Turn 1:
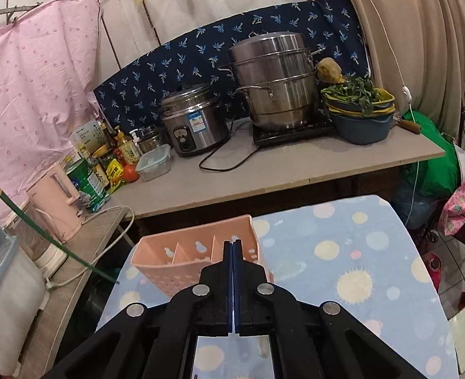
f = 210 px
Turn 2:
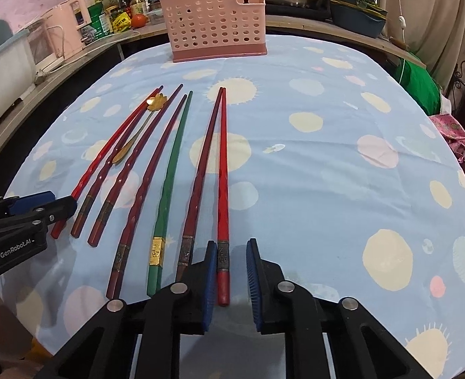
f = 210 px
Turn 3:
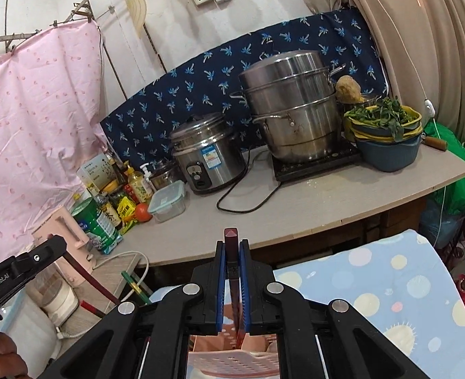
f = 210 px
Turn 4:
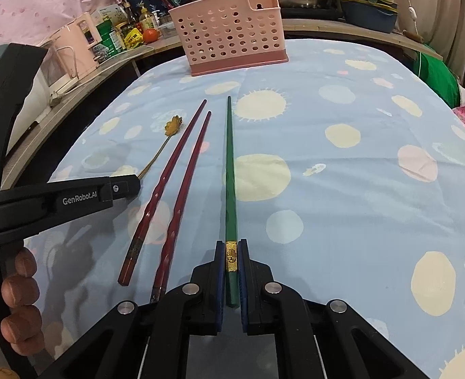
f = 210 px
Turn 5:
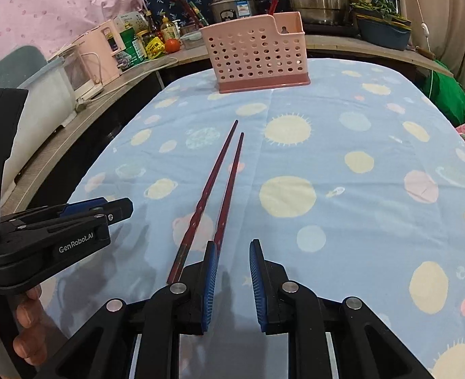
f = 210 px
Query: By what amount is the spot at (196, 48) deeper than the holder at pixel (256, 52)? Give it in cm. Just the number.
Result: 41.5
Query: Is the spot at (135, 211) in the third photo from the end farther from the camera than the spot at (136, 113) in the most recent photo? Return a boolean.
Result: True
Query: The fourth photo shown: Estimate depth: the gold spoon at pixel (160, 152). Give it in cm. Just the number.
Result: 21.5
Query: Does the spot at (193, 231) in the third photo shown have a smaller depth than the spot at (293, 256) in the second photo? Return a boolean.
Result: False
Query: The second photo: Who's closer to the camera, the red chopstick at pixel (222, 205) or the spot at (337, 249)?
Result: spot at (337, 249)
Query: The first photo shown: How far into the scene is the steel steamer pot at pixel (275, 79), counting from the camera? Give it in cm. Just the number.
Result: 55.6
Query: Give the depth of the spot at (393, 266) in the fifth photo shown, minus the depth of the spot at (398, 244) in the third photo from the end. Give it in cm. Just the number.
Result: -19.2
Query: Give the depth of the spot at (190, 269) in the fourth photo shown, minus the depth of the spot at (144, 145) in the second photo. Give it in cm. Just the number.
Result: -6.7
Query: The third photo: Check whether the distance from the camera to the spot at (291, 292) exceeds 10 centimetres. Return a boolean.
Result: False
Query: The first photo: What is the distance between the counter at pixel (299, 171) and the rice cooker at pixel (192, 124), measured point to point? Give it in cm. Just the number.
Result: 43.4
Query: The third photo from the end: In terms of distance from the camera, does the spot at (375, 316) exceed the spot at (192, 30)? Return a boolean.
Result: False
